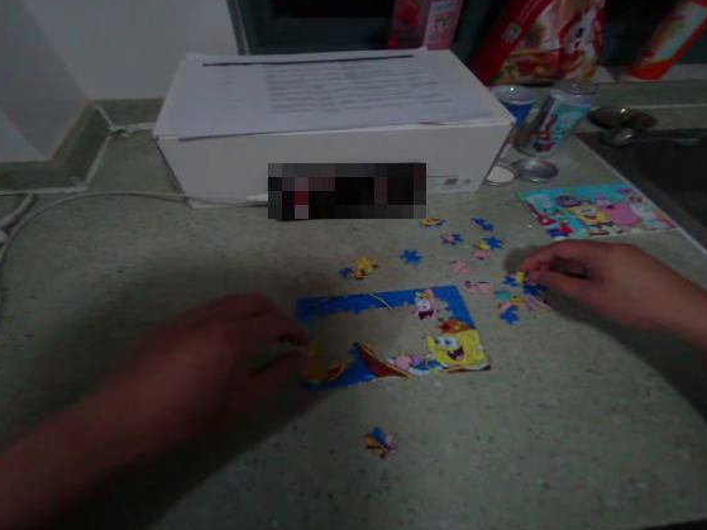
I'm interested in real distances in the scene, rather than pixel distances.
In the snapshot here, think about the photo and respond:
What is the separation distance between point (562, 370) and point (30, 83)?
651mm

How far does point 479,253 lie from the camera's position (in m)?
0.41

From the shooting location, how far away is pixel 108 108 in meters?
0.53

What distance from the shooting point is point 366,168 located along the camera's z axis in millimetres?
404

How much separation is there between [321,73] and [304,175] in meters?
0.17

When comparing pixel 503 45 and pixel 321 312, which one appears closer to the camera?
pixel 321 312

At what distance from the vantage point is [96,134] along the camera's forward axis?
1.666 feet

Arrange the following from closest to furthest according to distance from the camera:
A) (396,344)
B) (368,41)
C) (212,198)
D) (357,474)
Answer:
(357,474)
(396,344)
(212,198)
(368,41)

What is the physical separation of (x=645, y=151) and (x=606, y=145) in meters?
0.05

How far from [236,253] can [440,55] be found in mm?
409

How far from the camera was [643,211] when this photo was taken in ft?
1.52

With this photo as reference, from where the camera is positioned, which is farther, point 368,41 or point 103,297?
point 368,41

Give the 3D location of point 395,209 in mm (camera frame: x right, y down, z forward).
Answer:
(46, -80, 417)

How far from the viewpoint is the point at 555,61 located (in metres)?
0.51

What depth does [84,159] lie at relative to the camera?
0.47 meters

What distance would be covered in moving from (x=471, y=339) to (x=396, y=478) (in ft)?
0.47

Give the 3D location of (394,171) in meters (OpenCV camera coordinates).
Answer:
(0.044, -0.133, 0.410)

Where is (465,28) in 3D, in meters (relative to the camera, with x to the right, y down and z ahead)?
(0.178, -0.495, 0.577)

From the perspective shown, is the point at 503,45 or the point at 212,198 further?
the point at 503,45

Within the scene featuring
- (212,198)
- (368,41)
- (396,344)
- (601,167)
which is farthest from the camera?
(368,41)

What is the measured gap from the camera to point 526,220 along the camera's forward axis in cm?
44.5

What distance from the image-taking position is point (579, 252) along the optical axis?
1.090 ft

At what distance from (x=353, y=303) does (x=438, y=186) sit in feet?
0.70
